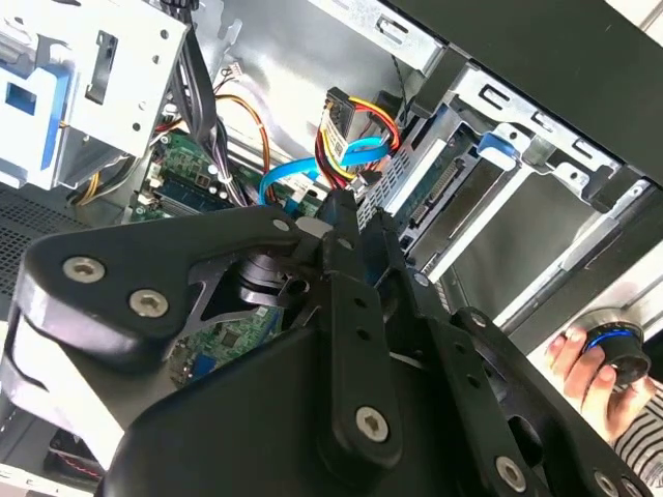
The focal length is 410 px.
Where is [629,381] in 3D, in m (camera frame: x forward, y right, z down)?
(0.408, 0.301, 0.136)

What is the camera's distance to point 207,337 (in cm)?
43.8

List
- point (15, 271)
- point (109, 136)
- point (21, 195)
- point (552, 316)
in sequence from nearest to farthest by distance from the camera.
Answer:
1. point (109, 136)
2. point (552, 316)
3. point (15, 271)
4. point (21, 195)

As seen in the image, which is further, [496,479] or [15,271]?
[15,271]

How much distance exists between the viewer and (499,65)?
146 mm

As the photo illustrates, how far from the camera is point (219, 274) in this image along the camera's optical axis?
0.314ft

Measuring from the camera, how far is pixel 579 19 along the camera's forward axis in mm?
138

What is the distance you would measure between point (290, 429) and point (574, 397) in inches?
17.42

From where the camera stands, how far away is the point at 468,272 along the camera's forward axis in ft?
0.994

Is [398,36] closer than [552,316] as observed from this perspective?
Yes

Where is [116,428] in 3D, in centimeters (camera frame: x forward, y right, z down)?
(5.9, -3.1, 2.6)

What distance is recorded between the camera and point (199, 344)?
44.4 cm

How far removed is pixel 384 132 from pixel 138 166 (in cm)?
21.2

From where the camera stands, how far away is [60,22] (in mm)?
152

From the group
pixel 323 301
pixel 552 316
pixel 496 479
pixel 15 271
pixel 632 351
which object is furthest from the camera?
pixel 632 351

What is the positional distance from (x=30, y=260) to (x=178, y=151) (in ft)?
0.940

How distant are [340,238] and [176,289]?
57 millimetres

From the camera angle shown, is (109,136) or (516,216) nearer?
(109,136)

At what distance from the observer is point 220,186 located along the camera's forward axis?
0.341 m

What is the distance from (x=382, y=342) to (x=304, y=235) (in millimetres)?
44

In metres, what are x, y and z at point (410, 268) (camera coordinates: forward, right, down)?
(0.128, 0.025, 0.007)

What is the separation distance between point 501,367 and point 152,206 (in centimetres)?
31.0

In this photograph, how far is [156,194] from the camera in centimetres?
33.5
